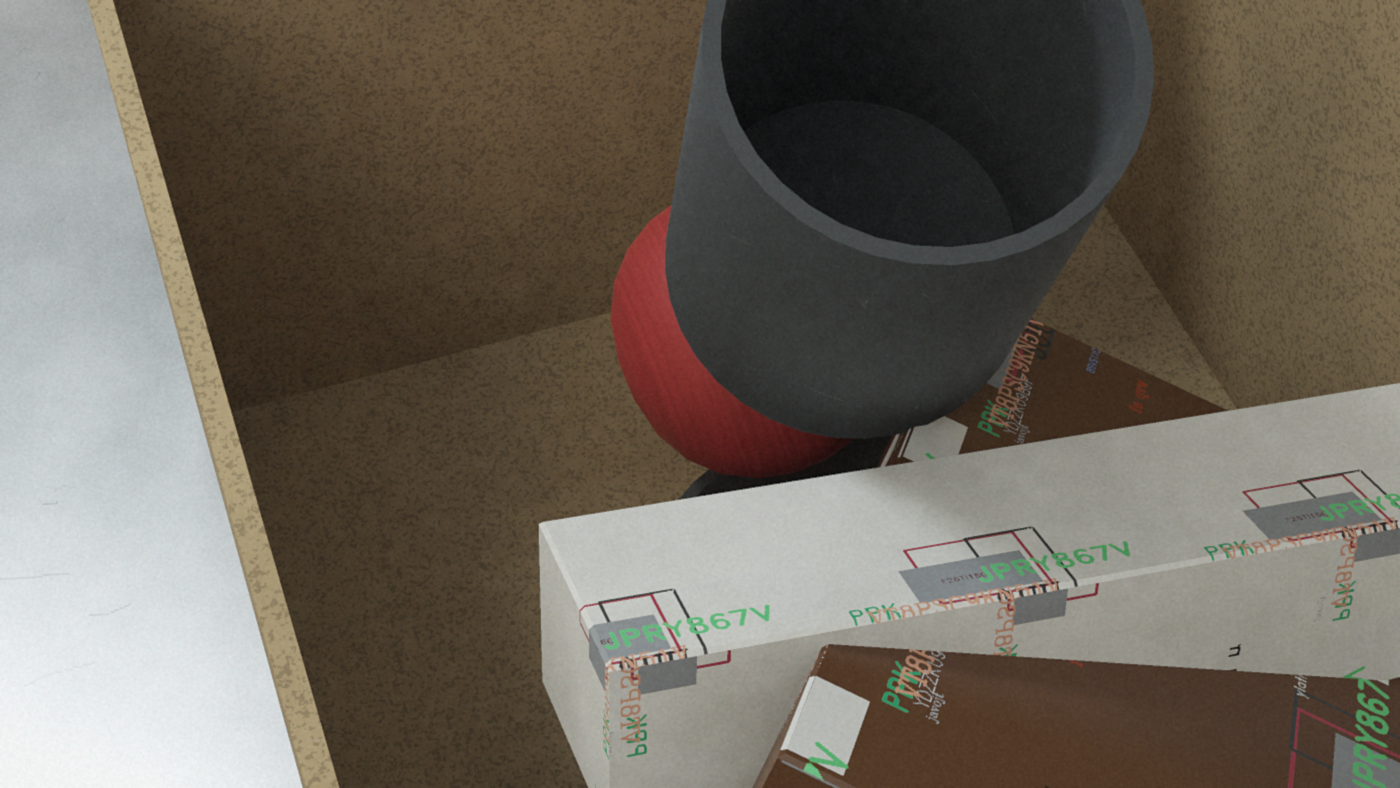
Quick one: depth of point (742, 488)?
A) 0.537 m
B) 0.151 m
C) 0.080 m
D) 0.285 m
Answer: A
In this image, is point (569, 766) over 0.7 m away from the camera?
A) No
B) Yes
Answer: A
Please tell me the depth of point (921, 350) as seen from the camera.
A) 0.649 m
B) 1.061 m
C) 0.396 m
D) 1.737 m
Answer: C
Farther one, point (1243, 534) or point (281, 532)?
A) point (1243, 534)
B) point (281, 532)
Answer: B
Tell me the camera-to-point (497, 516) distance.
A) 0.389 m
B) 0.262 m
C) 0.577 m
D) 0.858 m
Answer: C
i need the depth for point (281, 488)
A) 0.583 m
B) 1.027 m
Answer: A
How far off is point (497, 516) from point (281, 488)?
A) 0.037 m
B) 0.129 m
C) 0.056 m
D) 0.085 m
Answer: C
